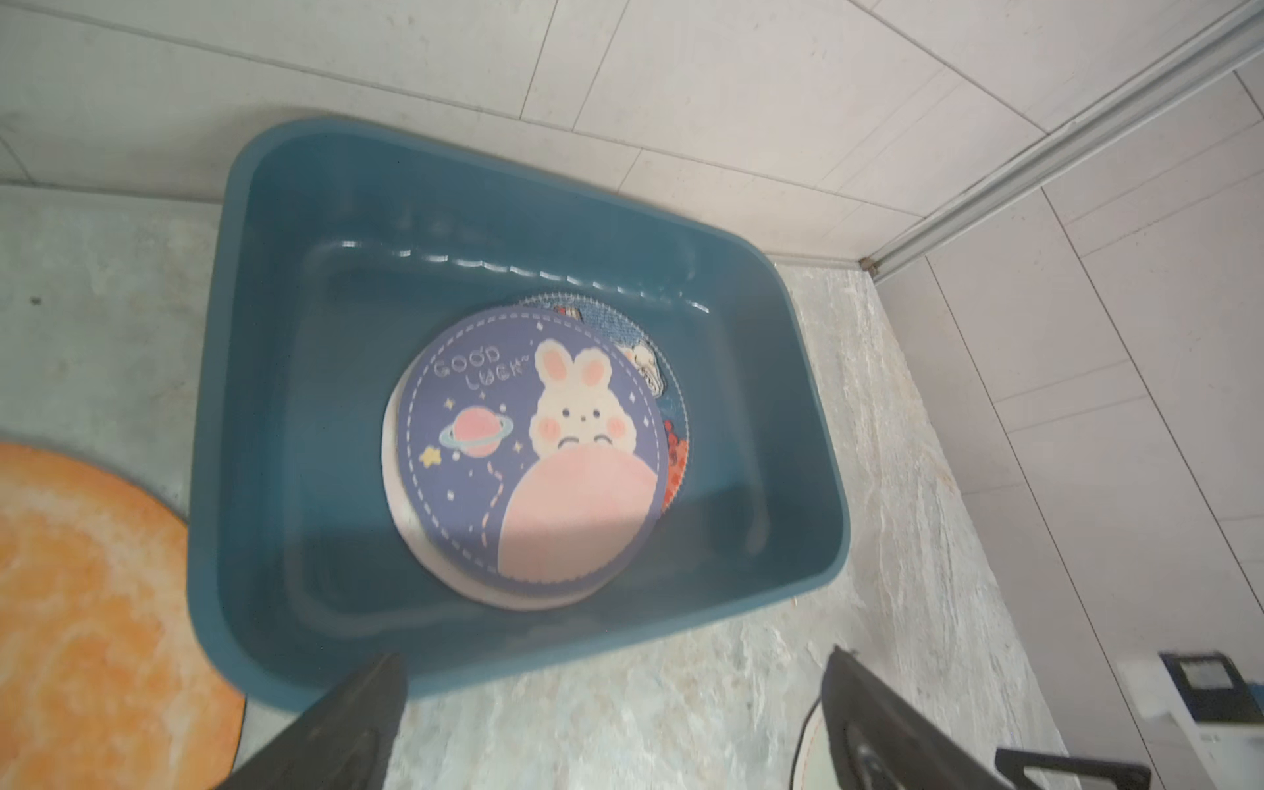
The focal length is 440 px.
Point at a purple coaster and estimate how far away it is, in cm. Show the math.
Position in the image: (528, 437)
Opposite edges: (532, 309), (532, 594)
Apparent size = 594 − 309 = 285 px
Real size ≈ 16.7 cm
Distance from the camera = focal length × real size / apparent size = 440 × 16.7 / 285 = 25.8 cm
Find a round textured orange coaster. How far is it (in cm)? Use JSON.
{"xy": [120, 711], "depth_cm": 16.6}
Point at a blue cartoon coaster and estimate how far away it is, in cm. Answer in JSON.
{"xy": [573, 305], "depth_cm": 32.2}
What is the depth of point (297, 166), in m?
0.209
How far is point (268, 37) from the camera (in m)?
0.198
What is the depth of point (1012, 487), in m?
0.543
